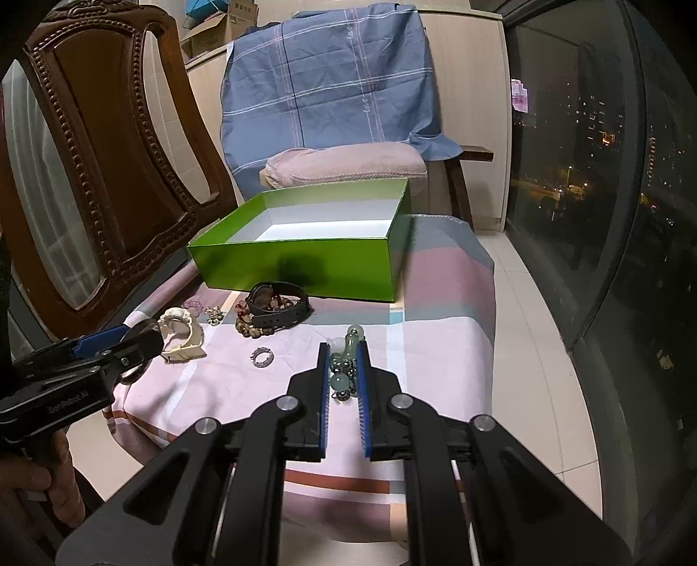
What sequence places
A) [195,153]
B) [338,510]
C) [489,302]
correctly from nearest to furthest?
[338,510]
[489,302]
[195,153]

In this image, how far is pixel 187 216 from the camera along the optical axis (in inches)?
14.53

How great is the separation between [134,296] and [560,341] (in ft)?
3.450

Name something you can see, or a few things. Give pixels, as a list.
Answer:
- pale-green bead bracelet (345, 364)

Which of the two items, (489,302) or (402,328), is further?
(489,302)

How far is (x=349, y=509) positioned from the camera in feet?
0.402

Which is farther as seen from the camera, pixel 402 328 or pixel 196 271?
pixel 196 271

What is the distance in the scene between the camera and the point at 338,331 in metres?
0.255

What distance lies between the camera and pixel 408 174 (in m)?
0.478

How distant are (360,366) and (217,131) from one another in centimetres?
145.4

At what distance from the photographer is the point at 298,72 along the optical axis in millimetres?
864

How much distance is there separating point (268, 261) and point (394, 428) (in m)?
0.250

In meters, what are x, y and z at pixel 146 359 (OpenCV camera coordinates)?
(-0.132, 0.051, 0.137)

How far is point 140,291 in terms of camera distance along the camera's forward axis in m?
0.285

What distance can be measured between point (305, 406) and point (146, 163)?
419 millimetres

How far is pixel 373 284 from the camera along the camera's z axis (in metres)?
0.265

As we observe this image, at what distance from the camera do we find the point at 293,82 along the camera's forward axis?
890 mm

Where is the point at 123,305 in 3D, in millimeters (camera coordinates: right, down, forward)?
(-284, 29, 256)
